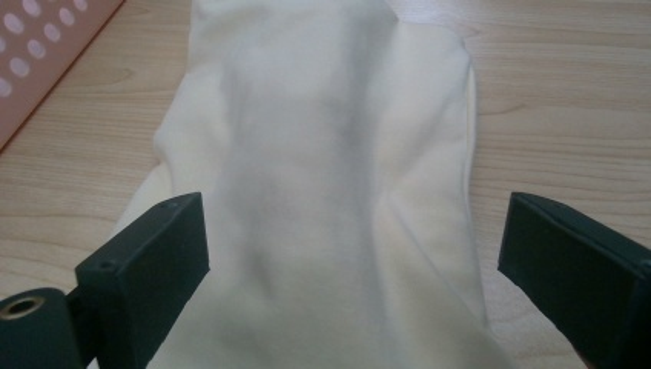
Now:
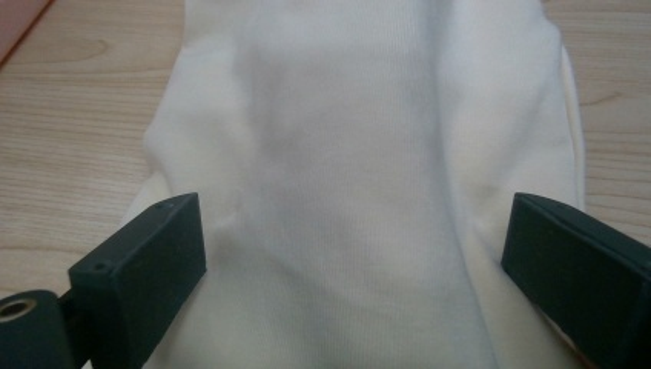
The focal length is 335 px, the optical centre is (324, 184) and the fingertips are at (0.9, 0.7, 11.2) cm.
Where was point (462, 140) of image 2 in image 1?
[384, 136]
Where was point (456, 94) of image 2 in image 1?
[384, 104]
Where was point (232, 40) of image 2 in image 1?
[221, 67]
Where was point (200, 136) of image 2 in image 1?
[195, 136]
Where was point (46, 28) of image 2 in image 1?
[87, 60]
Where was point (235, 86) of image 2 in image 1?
[220, 100]
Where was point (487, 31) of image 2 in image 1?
[417, 58]
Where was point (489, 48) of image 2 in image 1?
[417, 70]
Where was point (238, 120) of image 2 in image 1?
[221, 124]
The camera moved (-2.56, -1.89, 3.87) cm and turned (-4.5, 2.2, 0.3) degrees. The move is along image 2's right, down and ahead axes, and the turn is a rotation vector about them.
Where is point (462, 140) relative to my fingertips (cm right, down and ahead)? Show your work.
In image 1: (384, 136)
Lens distortion: small
Without the rotation = (384, 136) rotated by (4.5, -2.2, -0.3) degrees = (371, 109)
Parallax in x = 371 − 462 = -91 px
Pixels from centre = 371 − 324 = 47 px
Depth = (focal length × move right − pixels from centre × move ahead) ÷ parallax = (335 × (-2.56) − 47 × 3.87) ÷ (-91) = (-857.6 − 181.89) ÷ (-91) = -1039.49 ÷ (-91) = 11.4 cm
Right of the camera = (x − centre x) × depth ÷ focal length = (462 − 324) × 11.4 ÷ 335 = 4.7 cm
Down from the camera = (y − centre y) × depth ÷ focal length = (140 − 184) × 11.4 ÷ 335 = -1.5 cm
Offset = (right, down, depth) − fingertips = (4.7, -1.5, 11.4) − (0.9, 0.7, 11.2) = (3.8, -2.2, 0.2) cm
Between the fingers? no
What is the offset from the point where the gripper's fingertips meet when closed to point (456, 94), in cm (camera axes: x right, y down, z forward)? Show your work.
In image 1: (384, 104)
Lens distortion: small
Without the rotation = (384, 104) rotated by (4.5, -2.2, -0.3) degrees = (371, 76)
Parallax in x = 371 − 456 = -85 px
Pixels from centre = 371 − 324 = 47 px
Depth = (focal length × move right − pixels from centre × move ahead) ÷ parallax = (335 × (-2.56) − 47 × 3.87) ÷ (-85) = (-857.6 − 181.89) ÷ (-85) = -1039.49 ÷ (-85) = 12.2 cm
Right of the camera = (x − centre x) × depth ÷ focal length = (456 − 324) × 12.2 ÷ 335 = 4.8 cm
Down from the camera = (y − centre y) × depth ÷ focal length = (94 − 184) × 12.2 ÷ 335 = -3.3 cm
Offset = (right, down, depth) − fingertips = (4.8, -3.3, 12.2) − (0.9, 0.7, 11.2) = (3.9, -4.0, 1.0) cm
Between the fingers? no
